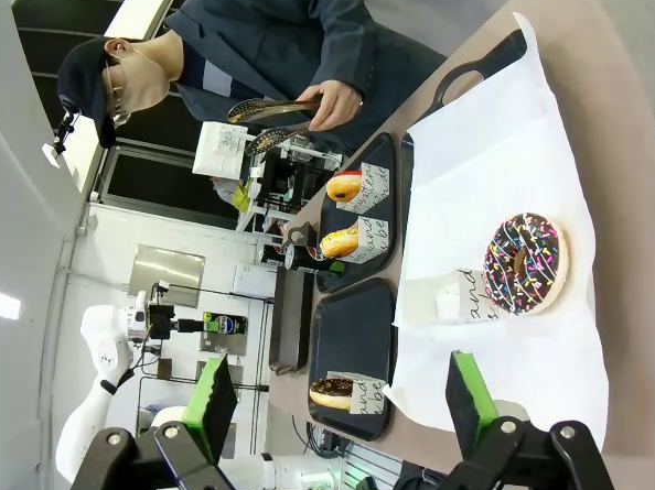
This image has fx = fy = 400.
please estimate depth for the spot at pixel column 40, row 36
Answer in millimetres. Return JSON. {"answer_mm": 2905}
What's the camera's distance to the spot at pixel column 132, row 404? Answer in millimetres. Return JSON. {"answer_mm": 3312}
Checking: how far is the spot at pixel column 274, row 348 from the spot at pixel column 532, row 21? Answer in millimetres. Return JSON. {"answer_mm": 1015}
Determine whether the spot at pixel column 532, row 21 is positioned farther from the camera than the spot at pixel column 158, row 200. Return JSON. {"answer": false}
